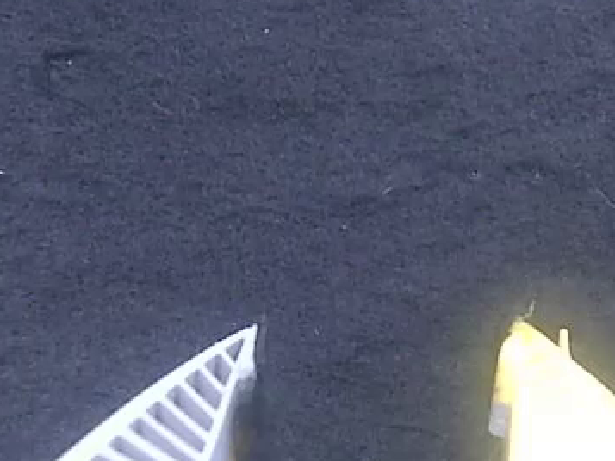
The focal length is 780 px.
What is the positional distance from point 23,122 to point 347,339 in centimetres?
9.9

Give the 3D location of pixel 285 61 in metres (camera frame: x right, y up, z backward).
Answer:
(-0.006, 0.048, -0.223)

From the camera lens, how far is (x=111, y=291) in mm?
187

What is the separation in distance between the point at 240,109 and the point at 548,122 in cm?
8.9

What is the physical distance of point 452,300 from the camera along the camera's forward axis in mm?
197

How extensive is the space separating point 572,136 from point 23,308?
0.505 feet

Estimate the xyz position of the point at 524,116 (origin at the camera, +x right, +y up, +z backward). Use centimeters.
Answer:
(6.3, 3.3, -22.5)

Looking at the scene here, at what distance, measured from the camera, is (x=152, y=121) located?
0.684 feet

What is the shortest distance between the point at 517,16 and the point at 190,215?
0.122m

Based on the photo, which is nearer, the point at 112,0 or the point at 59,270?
the point at 59,270

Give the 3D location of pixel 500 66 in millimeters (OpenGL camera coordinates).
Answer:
(57, 49, -232)

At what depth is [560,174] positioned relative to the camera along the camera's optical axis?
0.715ft

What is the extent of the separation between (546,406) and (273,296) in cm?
9.2

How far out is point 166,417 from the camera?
0.368 feet

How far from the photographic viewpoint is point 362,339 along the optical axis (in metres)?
0.189

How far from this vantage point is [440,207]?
0.208 meters

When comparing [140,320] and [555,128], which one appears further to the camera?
[555,128]

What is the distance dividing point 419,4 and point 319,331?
0.361 feet

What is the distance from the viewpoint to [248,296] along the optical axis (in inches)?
7.50

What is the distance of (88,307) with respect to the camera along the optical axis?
18.5cm

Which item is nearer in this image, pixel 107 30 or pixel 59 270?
pixel 59 270
